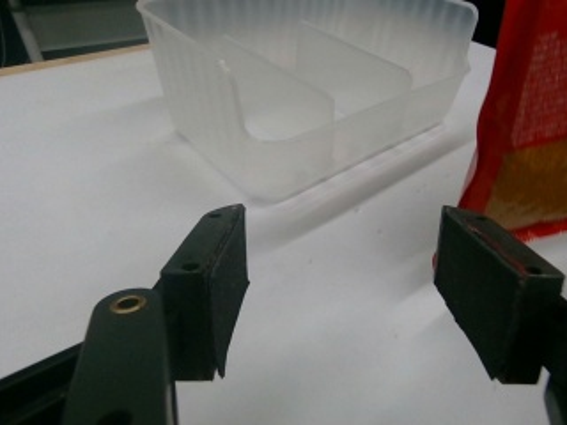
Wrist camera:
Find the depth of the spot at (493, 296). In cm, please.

7.4

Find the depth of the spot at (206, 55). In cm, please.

19.7

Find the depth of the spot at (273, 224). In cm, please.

23.6

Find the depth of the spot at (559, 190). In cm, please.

17.0

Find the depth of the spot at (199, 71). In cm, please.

21.3

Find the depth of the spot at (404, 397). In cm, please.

16.1

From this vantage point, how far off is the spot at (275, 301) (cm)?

19.5

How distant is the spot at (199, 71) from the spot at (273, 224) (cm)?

9.6

